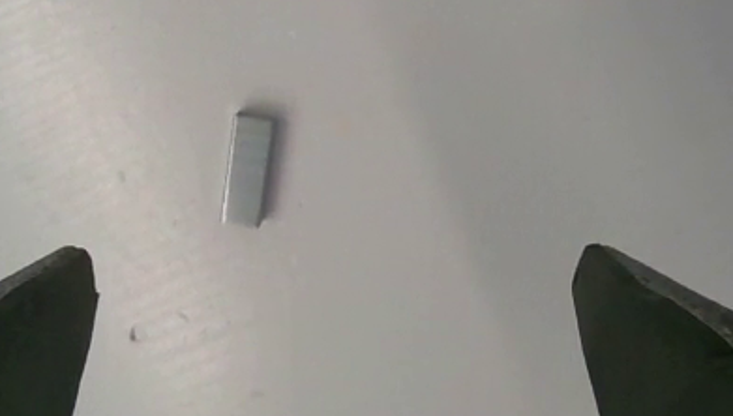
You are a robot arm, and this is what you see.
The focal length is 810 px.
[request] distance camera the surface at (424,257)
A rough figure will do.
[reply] 10 in
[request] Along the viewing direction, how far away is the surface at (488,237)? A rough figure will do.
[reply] 10 in
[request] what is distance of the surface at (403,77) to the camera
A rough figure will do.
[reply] 10 in
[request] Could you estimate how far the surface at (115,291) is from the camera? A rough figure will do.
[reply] 11 in
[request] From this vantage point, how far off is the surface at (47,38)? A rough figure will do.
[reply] 10 in
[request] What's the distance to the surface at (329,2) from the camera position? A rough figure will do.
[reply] 10 in
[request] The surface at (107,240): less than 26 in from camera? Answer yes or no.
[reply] Yes
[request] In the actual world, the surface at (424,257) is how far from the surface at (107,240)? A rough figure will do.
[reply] 4 in
